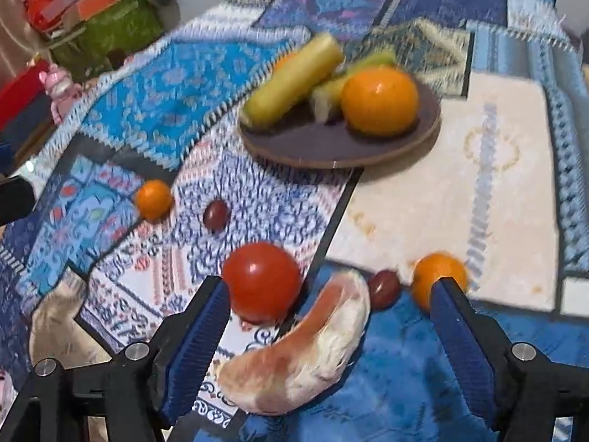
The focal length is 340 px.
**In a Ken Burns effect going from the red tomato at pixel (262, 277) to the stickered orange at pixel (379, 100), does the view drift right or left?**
right

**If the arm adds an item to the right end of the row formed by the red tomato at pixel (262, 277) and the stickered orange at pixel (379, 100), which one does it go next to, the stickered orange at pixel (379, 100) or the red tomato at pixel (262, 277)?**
the stickered orange

